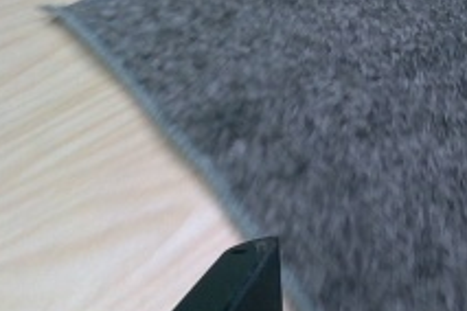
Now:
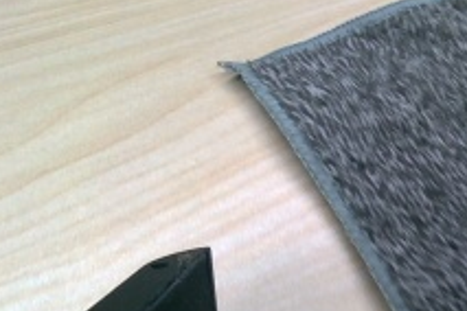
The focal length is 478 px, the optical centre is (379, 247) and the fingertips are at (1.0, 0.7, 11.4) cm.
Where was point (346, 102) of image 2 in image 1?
[132, 19]
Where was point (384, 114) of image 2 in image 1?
[162, 24]
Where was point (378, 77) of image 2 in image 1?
[160, 4]
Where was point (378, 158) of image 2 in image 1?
[160, 50]
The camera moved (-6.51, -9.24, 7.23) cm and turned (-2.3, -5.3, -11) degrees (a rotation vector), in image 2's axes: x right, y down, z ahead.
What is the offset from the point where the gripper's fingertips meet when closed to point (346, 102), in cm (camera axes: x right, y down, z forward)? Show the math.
In image 1: (132, 19)
Lens distortion: small
Without the rotation = (132, 19) rotated by (2.3, 5.3, 11) degrees = (229, -34)
Parallax in y = -34 - 102 = -136 px
Pixels from centre = -34 - 247 = -281 px
Depth = (focal length * move down - pixels from centre * move ahead) / parallax = (478 * (-9.24) - (-281) * 7.23) / (-136) = (-4416.72 - (-2031.63)) / (-136) = -2385.09 / (-136) = 17.5 cm
Right of the camera = (x - centre x) * depth / focal length = (346 - 379) * 17.5 / 478 = -1.2 cm
Down from the camera = (y - centre y) * depth / focal length = (102 - 247) * 17.5 / 478 = -5.3 cm
From the fingertips = (right, down, depth) - fingertips = (-1.2, -5.3, 17.5) - (1.0, 0.7, 11.4) = (-2.2, -6.0, 6.1) cm
Between the fingers? no
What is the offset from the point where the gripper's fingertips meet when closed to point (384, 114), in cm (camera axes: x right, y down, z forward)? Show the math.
In image 1: (162, 24)
Lens distortion: small
Without the rotation = (162, 24) rotated by (2.3, 5.3, 11) degrees = (256, -25)
Parallax in y = -25 - 114 = -139 px
Pixels from centre = -25 - 247 = -272 px
Depth = (focal length * move down - pixels from centre * move ahead) / parallax = (478 * (-9.24) - (-272) * 7.23) / (-139) = (-4416.72 - (-1966.56)) / (-139) = -2450.16 / (-139) = 17.6 cm
Right of the camera = (x - centre x) * depth / focal length = (384 - 379) * 17.6 / 478 = 0.2 cm
Down from the camera = (y - centre y) * depth / focal length = (114 - 247) * 17.6 / 478 = -4.9 cm
From the fingertips = (right, down, depth) - fingertips = (0.2, -4.9, 17.6) - (1.0, 0.7, 11.4) = (-0.8, -5.6, 6.2) cm
Between the fingers? no
